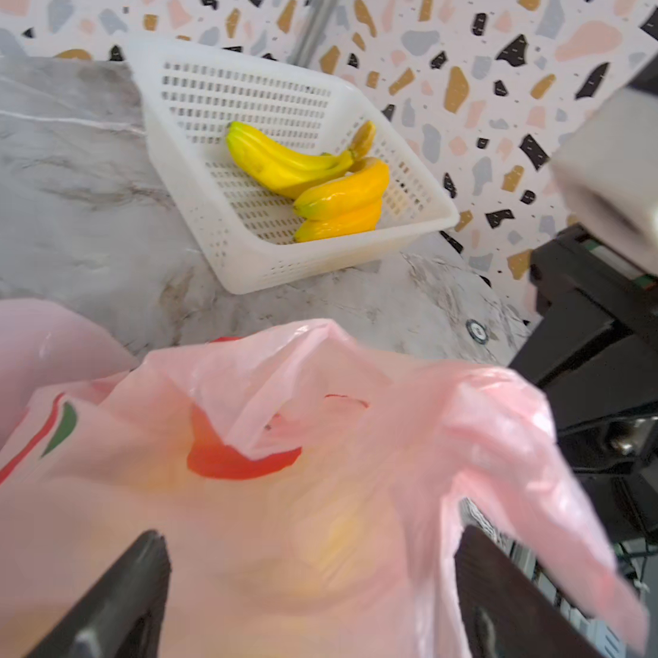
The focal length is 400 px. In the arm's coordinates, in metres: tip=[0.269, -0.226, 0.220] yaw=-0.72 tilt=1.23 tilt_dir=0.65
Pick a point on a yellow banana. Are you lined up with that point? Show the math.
Yellow banana: at (345, 194)
Where the gripper would land if it went straight down: (146, 632)
Offset right in the picture ≈ 0.094 m
Offset up in the picture ≈ 0.342 m
Picture right, in the arm's axes = (cos(yaw), sin(yaw)) = (cos(-0.72), sin(-0.72)) = (0.752, -0.659)
Picture up, in the arm's axes = (-sin(yaw), cos(yaw)) = (0.659, 0.752)
Move = offset right × picture right + offset up × picture up = 0.094 × (0.752, -0.659) + 0.342 × (0.659, 0.752) = (0.296, 0.195) m
New position = tip + move = (0.269, -0.226) + (0.296, 0.195) = (0.565, -0.031) m
Distance to move = √(0.296² + 0.195²) = 0.354 m
Lined up (within 0.02 m)? 0.354 ≥ 0.02, so no
